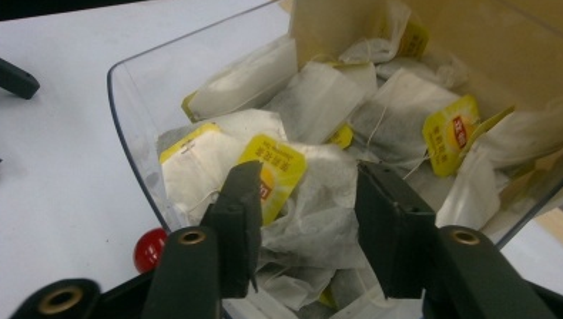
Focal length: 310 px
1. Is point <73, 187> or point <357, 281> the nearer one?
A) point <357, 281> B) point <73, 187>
A
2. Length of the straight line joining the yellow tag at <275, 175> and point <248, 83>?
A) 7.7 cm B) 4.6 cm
B
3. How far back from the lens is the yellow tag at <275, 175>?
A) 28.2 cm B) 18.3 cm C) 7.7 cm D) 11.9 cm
D
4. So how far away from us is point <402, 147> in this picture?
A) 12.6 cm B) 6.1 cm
A
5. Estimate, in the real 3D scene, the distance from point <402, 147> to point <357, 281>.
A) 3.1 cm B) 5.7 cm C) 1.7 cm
B
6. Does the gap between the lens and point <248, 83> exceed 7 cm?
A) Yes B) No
A
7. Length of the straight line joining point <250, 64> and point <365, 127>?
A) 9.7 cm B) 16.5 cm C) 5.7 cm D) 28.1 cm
C
